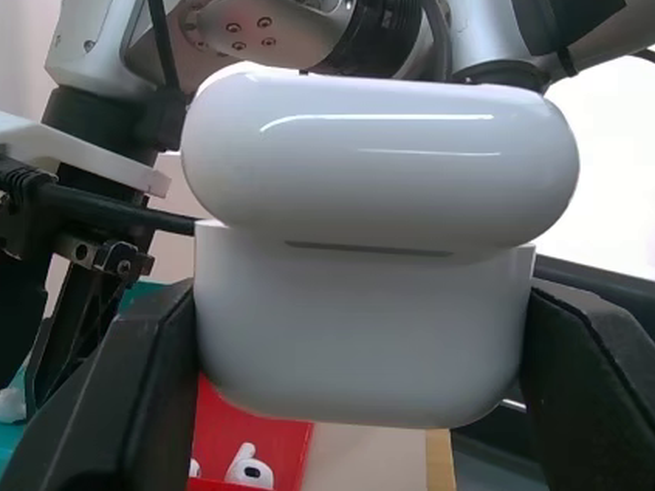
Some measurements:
Prompt: Let's figure out how wide the white case is. (in centimeters)
Response: 4.8 centimetres

